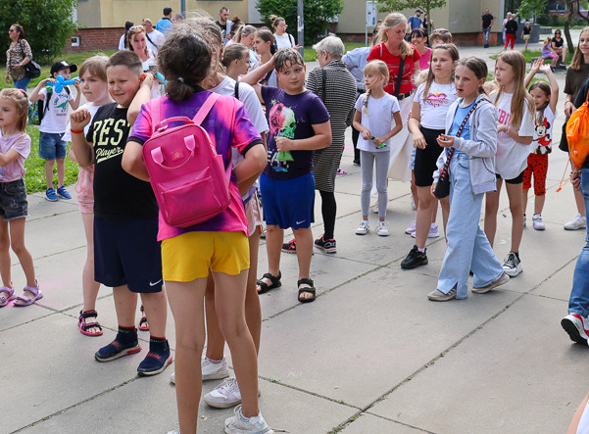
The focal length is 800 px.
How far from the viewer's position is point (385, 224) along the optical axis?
26.2 ft

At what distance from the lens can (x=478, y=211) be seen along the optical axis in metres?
5.92

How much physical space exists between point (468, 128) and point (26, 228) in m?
4.70

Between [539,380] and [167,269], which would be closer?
[167,269]

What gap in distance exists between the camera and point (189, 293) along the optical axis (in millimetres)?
3596

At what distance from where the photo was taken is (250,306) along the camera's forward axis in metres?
4.08

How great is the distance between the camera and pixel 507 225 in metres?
8.02

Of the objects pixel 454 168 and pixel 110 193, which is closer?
pixel 110 193

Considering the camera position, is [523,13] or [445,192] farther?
[523,13]

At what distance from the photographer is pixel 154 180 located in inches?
136

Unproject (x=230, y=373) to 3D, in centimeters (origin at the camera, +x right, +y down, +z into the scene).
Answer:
(-39, 95, 485)

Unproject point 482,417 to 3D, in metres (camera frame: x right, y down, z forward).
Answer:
(0.99, 1.05, 4.18)

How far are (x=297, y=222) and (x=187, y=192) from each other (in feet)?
8.41

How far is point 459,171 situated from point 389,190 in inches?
159

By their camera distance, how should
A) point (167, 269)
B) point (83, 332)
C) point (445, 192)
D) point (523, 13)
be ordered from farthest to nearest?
point (523, 13) → point (445, 192) → point (83, 332) → point (167, 269)

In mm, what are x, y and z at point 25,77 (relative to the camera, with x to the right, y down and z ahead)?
(-4833, -2503, 14576)

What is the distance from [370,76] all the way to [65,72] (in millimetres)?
4116

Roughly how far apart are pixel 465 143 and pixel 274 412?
99.9 inches

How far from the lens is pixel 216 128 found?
3.59 m

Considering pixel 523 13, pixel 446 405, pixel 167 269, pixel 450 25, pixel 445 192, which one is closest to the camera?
pixel 167 269

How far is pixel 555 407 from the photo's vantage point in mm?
4257

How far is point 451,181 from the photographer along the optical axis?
6098 mm

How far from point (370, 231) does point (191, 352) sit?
4559 mm
